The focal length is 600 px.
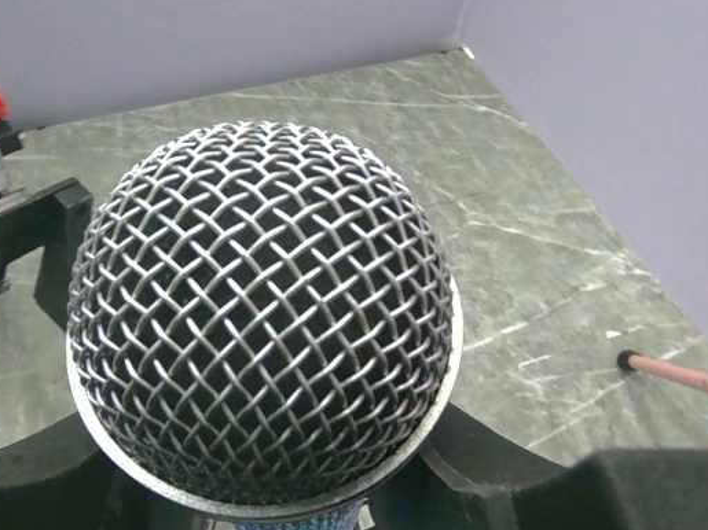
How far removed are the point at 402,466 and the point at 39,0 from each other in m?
0.786

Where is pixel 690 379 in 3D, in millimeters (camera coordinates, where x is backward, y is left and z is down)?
(-474, -257, 88)

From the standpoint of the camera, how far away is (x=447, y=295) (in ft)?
0.266

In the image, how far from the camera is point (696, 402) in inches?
23.17

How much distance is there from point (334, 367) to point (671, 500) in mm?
38

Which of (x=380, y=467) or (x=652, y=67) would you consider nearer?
(x=380, y=467)

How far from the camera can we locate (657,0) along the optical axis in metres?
0.613

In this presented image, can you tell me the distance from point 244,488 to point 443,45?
985mm

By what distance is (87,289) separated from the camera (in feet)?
0.235

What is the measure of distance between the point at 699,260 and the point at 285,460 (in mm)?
669

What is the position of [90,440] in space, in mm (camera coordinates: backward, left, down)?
(-80, 37, 25)

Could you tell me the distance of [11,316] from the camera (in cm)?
58.2

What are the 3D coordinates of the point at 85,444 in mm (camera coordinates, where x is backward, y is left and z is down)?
(-78, 37, 25)

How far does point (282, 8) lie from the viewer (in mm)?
810

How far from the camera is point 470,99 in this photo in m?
0.855

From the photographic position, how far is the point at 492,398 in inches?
22.58

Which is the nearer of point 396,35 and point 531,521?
point 531,521

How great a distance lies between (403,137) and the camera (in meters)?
0.795

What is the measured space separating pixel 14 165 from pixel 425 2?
61.5cm

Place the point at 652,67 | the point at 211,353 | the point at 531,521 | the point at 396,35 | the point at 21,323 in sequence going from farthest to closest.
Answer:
1. the point at 396,35
2. the point at 652,67
3. the point at 21,323
4. the point at 211,353
5. the point at 531,521

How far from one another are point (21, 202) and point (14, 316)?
32.6 centimetres

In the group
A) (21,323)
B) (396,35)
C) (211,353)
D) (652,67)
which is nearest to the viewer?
(211,353)

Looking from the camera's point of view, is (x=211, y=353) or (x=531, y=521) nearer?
(x=531, y=521)
